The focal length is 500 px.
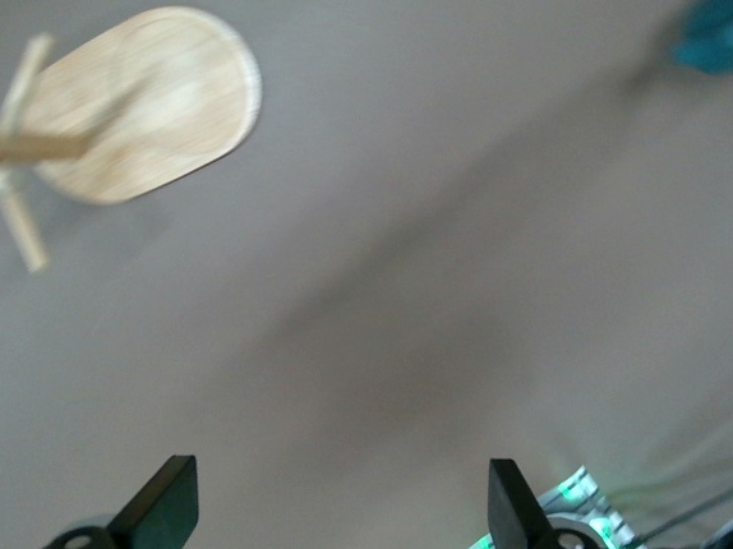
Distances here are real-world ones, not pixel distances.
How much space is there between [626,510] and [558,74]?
58.5cm

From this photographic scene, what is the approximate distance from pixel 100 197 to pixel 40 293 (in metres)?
0.117

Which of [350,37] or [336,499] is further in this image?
[336,499]

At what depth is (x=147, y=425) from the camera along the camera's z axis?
1.785 ft

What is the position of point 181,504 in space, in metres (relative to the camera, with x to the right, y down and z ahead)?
(-0.052, 0.065, 0.139)

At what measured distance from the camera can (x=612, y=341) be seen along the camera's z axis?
60.3 centimetres

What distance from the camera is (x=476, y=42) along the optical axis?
492mm

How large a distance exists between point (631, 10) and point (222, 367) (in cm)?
57.2

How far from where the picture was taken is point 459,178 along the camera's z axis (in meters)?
0.524

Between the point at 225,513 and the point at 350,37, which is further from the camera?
the point at 225,513

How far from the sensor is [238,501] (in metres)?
0.584

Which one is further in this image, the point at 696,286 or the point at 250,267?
the point at 696,286

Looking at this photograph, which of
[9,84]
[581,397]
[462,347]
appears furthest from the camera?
[581,397]

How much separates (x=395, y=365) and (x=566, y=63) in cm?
37.4

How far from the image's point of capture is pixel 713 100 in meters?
0.543

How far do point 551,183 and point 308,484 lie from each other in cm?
44.9

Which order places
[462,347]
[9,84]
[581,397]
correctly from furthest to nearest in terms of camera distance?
1. [581,397]
2. [462,347]
3. [9,84]

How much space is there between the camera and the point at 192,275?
20.09 inches

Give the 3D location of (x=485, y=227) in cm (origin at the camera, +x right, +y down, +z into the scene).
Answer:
(13.1, -5.1, 54.3)

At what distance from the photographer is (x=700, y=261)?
0.593m

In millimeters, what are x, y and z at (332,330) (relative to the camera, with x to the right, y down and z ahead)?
(-37, 61, 547)

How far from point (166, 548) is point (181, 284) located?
41.0 cm

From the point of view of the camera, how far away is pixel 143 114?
0.461 meters
